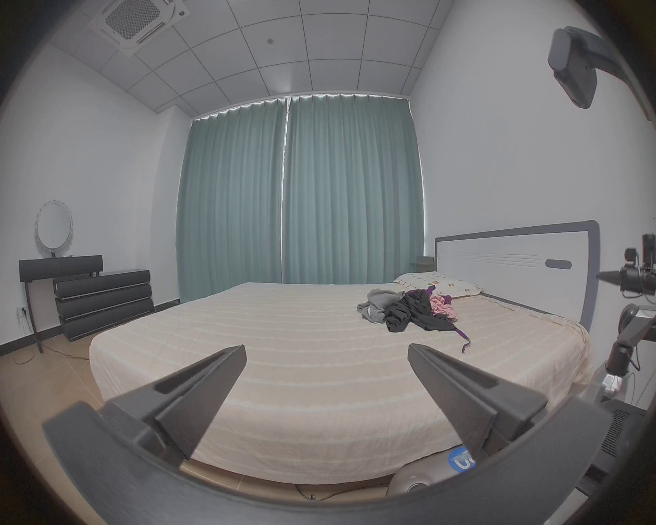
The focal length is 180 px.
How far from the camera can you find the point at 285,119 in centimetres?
190.8

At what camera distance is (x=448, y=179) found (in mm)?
1376

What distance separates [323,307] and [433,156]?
1.92 m

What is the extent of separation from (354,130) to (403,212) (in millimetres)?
1201

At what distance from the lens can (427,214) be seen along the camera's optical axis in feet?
6.06

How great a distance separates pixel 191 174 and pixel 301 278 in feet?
7.28

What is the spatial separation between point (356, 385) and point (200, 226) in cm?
258.0

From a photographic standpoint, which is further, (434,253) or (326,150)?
(326,150)

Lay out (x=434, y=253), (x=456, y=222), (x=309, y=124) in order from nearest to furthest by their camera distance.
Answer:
(x=456, y=222) → (x=434, y=253) → (x=309, y=124)

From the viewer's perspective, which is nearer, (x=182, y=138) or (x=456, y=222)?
(x=456, y=222)

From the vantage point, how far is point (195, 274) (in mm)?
2113

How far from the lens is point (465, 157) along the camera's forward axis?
1.08 m

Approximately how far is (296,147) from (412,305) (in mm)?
2154

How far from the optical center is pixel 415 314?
2.373 feet

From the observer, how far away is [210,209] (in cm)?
203.3

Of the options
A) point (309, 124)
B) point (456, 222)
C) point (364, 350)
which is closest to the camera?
point (364, 350)

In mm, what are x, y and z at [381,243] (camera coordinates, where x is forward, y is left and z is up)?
(1996, -627, 216)

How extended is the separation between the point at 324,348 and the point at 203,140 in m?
3.13

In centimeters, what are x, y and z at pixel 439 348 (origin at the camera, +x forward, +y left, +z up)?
(48.7, -36.9, -28.1)

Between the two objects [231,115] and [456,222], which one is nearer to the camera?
[456,222]

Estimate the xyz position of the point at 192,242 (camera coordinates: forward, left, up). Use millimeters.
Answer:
(2074, 1861, 281)

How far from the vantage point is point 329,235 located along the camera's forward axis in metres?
2.01

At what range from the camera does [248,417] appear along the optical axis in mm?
268
